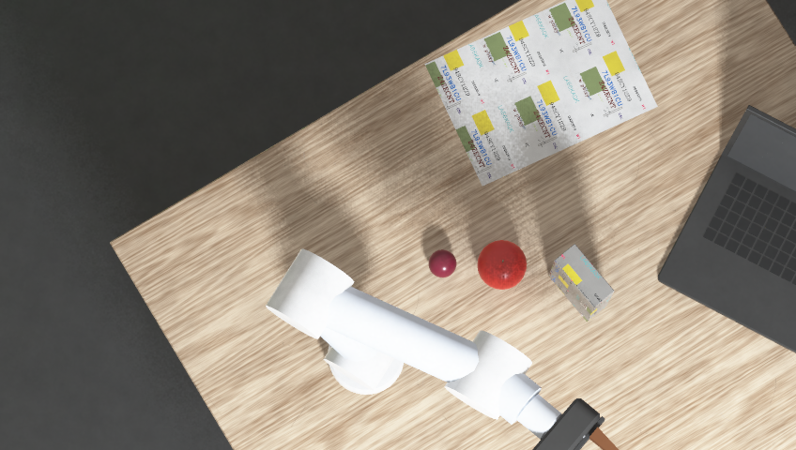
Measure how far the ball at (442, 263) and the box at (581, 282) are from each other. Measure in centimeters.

About 24 centimeters

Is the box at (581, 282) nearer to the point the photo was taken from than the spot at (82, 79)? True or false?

True

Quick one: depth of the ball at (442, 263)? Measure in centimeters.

About 484 centimeters

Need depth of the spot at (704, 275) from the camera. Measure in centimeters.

About 487 centimeters

